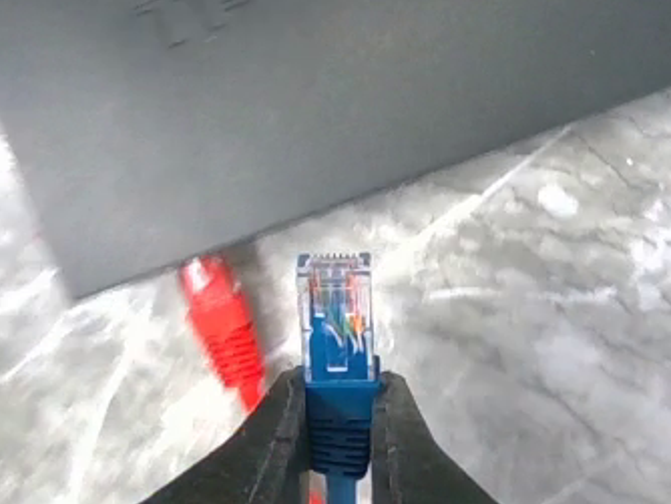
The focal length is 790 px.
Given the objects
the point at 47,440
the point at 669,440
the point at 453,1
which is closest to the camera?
the point at 453,1

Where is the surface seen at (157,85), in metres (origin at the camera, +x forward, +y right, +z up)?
(0.174, -0.038, 0.036)

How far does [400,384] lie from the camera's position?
13.4cm

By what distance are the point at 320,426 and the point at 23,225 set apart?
4.51 inches

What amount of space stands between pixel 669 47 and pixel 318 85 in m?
0.073

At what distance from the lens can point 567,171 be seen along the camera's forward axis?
0.622ft

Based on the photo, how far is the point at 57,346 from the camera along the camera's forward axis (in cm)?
21.2

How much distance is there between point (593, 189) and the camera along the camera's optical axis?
7.46 inches

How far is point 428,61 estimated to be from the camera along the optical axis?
0.546ft

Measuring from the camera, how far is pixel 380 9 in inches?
6.53

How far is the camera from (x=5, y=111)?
0.589 ft

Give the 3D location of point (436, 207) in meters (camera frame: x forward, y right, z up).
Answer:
(0.195, 0.025, 0.011)

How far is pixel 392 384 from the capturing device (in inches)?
5.24

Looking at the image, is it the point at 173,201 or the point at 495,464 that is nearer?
the point at 173,201

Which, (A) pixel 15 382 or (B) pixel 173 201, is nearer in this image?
(B) pixel 173 201

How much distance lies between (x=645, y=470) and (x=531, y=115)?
0.324 ft

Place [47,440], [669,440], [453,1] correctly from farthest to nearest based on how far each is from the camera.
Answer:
[47,440], [669,440], [453,1]

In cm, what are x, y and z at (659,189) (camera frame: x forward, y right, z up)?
(18.8, 7.8, 1.5)

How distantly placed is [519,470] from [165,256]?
105 mm

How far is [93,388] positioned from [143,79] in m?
0.087

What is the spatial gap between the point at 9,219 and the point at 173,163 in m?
0.060

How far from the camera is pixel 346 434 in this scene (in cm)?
13.4

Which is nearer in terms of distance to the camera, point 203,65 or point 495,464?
point 203,65
